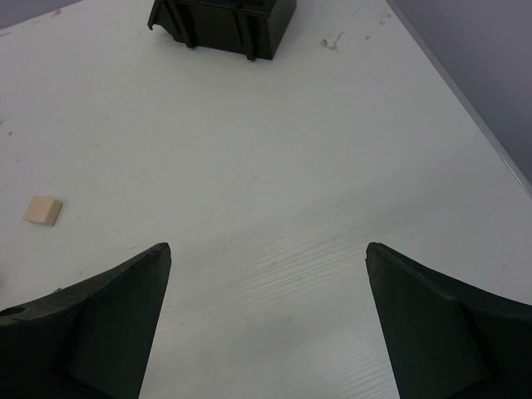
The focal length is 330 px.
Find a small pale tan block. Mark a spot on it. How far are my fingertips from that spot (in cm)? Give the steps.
Where the fingertips would meet: pixel (269, 244), depth ≈ 14.9 cm
Small pale tan block: pixel (43, 209), depth ≈ 36.0 cm
Forward = object depth − fingertip depth = 36.0 − 14.9 = 21.1 cm
Right of the fingertips ≈ -25.4 cm
Down from the fingertips ≈ -1.2 cm
Distance = √(forward² + right² + down²) = √(21.1² + (-25.4)² + (-1.2)²) = 33.0 cm
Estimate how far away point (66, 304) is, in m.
0.080
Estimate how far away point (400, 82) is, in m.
0.366
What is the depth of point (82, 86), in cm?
43.0
